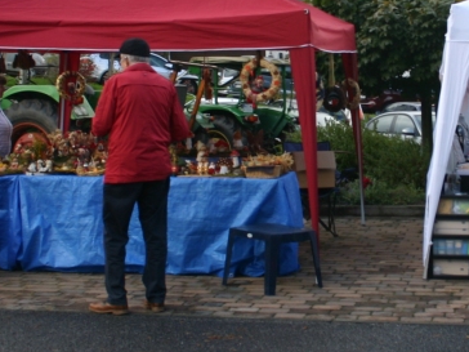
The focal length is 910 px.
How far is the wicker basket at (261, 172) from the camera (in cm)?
742.2
